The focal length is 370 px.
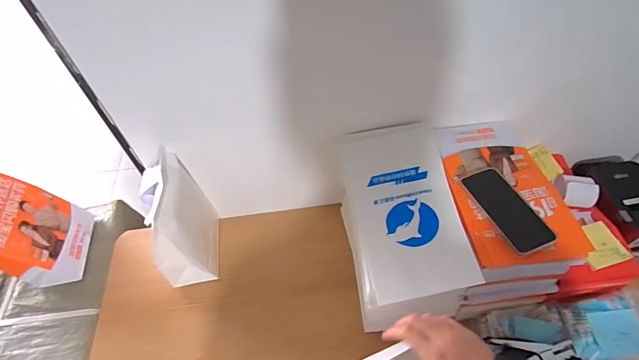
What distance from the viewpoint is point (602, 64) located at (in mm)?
903

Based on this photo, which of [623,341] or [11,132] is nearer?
[623,341]

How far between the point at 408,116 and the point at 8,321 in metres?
0.841

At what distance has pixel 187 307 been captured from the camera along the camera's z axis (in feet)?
2.283

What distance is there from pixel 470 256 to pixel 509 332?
21.6cm

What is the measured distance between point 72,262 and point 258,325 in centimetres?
39.3

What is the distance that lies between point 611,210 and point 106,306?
977 mm

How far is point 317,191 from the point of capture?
769 mm

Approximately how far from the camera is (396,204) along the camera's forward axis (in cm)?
58.8

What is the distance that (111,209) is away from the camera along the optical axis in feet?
2.826

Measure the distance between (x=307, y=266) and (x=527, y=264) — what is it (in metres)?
0.408

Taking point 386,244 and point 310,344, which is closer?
point 386,244

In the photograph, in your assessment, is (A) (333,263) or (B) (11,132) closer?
(A) (333,263)

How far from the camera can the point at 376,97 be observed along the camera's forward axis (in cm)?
63.2

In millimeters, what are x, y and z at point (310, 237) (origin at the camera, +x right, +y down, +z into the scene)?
(-18, 125, 805)

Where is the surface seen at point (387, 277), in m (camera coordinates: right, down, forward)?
(0.098, 0.138, 0.520)

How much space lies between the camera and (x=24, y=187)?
0.699 metres

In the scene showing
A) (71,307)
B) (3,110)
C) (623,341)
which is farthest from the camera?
(3,110)

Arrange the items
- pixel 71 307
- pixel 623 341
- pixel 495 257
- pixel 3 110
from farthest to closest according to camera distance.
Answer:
pixel 3 110 → pixel 71 307 → pixel 623 341 → pixel 495 257

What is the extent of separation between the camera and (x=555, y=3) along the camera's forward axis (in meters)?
0.965

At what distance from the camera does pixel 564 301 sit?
2.095ft

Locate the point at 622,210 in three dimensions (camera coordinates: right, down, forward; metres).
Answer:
(0.583, 0.059, 0.698)

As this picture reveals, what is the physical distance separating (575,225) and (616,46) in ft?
1.887
